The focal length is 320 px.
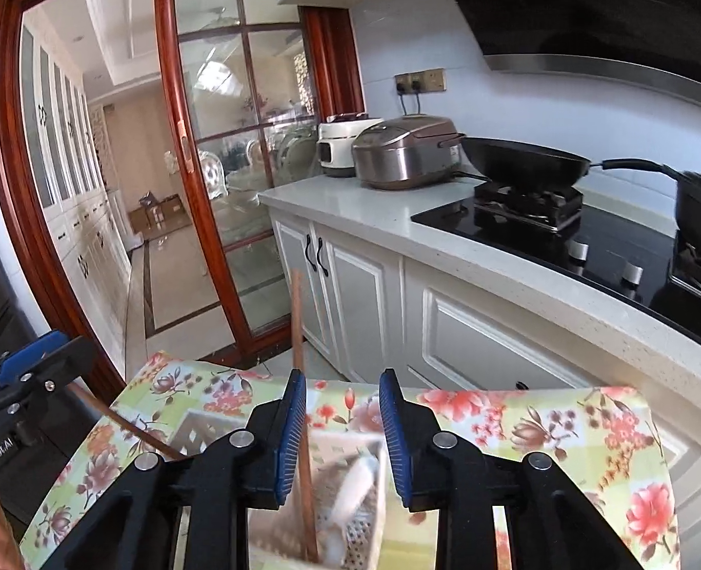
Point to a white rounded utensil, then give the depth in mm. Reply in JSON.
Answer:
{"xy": [353, 487], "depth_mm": 171}

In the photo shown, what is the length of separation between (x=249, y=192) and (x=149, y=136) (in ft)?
15.533

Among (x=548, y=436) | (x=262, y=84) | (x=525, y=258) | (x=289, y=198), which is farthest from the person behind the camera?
(x=262, y=84)

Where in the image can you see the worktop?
(620, 477)

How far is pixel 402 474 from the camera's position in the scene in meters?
0.074

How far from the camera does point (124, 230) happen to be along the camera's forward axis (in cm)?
378.0

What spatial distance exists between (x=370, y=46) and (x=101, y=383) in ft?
6.461

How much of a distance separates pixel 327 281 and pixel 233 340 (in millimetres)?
1007

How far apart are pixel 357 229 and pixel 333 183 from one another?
0.481m

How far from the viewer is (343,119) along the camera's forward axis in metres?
1.138

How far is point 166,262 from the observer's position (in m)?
3.097

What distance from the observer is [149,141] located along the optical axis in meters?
4.295

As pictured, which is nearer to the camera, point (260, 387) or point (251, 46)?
point (260, 387)

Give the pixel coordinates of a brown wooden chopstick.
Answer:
[297,332]

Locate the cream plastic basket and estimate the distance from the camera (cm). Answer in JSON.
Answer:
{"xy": [364, 565], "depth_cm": 13.1}

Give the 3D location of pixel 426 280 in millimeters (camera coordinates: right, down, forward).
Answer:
(151, -9, 614)

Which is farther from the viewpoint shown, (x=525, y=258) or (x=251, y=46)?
(x=251, y=46)

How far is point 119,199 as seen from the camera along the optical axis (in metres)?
3.892

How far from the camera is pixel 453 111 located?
3.238 ft

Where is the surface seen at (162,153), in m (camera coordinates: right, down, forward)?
(-3.297, -2.402, 4.568)

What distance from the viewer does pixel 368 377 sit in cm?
104.9
